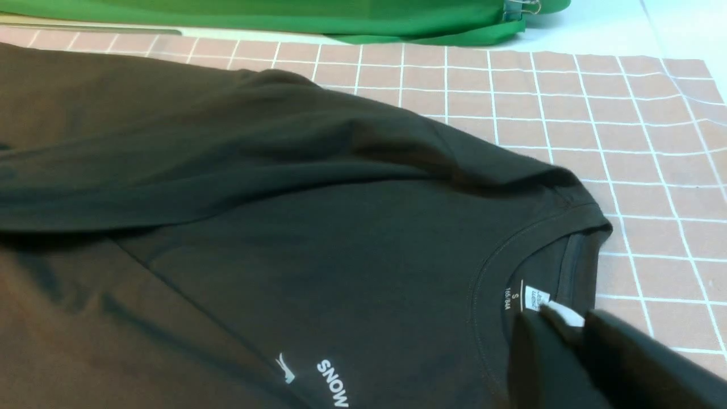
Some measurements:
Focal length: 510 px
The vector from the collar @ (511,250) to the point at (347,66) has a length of 11.3 inches.
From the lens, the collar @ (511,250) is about 16.2 inches away.
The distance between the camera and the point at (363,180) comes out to 18.2 inches.
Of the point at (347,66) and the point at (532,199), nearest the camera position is the point at (532,199).
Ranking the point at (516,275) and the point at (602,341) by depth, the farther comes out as the point at (516,275).
